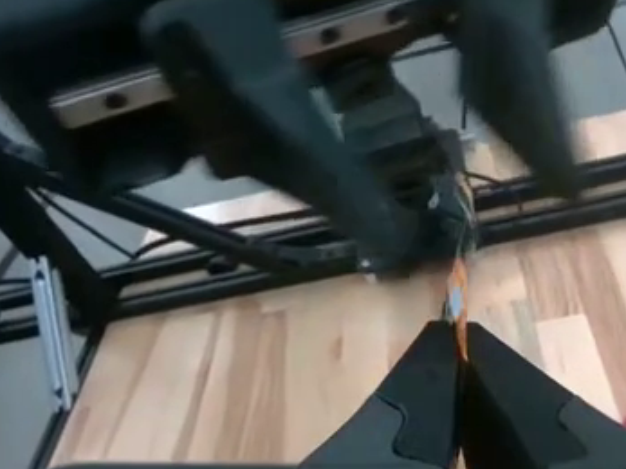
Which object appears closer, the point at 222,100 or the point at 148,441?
the point at 222,100

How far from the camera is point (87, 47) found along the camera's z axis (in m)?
0.15

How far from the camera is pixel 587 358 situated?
0.44 metres

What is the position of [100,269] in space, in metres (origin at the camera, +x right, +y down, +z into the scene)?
(-0.234, 0.040, 0.695)

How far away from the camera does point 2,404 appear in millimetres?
1945

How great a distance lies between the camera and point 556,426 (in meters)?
0.06

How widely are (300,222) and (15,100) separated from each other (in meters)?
0.55

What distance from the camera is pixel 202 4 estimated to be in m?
0.14

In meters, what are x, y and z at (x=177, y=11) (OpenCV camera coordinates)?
(-0.030, -0.050, 0.138)

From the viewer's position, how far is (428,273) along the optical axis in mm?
571

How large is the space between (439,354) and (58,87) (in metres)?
0.12

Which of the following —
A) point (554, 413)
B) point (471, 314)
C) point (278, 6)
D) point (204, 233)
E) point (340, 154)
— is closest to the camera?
point (554, 413)

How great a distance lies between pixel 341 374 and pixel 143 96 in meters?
0.40

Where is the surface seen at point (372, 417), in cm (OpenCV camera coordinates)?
(0.7, 2.2, 6.8)

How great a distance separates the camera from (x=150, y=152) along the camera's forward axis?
18.3 cm

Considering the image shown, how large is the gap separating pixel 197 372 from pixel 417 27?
1.559 feet

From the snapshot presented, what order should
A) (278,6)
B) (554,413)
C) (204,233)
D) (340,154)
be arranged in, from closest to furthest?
(554,413) → (340,154) → (278,6) → (204,233)

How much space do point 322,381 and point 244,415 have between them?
74 millimetres

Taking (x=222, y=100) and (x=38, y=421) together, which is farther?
(x=38, y=421)

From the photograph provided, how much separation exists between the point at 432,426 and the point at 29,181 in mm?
564

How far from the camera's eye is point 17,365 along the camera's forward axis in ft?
6.80

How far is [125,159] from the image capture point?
0.595 ft

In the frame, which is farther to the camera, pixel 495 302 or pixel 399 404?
pixel 495 302
